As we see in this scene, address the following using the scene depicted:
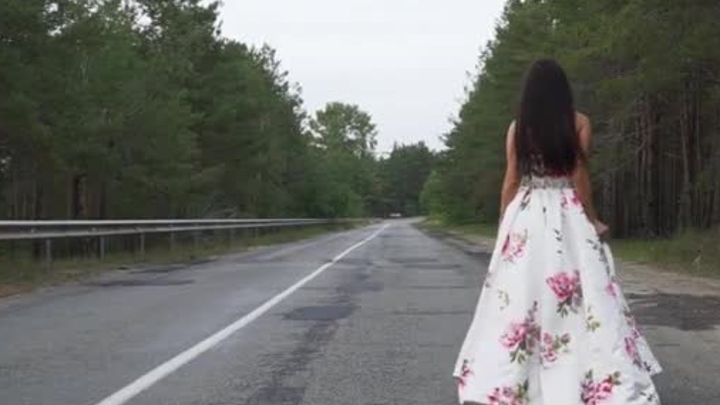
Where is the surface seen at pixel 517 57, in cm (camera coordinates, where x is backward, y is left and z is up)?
(-3396, -607, 560)

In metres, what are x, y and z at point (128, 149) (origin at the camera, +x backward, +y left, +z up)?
(-35.40, 9.25, 2.11)

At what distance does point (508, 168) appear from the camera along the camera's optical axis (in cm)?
510

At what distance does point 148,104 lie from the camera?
3418cm

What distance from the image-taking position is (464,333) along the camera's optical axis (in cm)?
802

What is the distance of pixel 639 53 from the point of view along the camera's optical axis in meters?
19.1

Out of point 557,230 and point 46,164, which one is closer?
point 557,230

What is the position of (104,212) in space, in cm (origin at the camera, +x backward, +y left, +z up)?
(-3766, 1087, -43)

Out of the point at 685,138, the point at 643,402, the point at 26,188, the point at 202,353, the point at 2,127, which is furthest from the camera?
the point at 26,188

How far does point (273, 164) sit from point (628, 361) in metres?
58.5

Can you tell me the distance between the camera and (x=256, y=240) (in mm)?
35679

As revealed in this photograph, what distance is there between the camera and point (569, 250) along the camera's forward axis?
16.1ft

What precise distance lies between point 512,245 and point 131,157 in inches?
1289

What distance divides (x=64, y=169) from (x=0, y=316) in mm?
18961

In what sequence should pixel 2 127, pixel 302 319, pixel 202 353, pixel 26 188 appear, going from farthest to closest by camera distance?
pixel 26 188 → pixel 2 127 → pixel 302 319 → pixel 202 353

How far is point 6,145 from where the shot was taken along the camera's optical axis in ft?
85.5

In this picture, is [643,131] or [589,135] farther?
[643,131]

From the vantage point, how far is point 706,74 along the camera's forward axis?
23.5 m

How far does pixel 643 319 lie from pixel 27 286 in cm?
901

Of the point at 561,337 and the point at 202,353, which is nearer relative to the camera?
the point at 561,337

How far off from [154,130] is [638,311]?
27.1m

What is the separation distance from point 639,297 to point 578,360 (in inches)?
273

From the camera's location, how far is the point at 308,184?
3131 inches
